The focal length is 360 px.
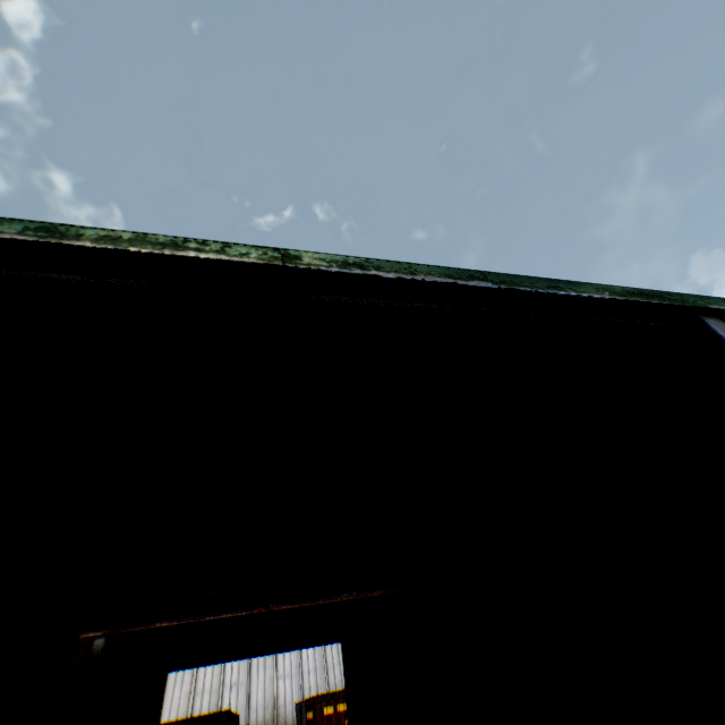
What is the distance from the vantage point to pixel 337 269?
2.62ft

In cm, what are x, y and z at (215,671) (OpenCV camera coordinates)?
(-828, 1742, 2045)

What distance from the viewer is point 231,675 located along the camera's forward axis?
20406 mm

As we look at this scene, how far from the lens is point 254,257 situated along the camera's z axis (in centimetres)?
76

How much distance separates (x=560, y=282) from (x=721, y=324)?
563 mm

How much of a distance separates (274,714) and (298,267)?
27022 mm

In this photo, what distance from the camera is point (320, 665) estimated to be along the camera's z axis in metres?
21.5

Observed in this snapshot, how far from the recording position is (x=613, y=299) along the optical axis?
3.29 ft

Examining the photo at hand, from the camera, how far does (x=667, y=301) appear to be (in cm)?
106

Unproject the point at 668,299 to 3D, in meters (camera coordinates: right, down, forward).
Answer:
(0.91, -0.19, 1.08)

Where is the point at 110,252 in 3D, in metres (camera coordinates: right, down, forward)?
(-0.48, -0.21, 0.70)

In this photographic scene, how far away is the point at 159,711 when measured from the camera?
4.84 m

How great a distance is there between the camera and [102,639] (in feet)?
9.44

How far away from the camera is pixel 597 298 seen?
101 centimetres
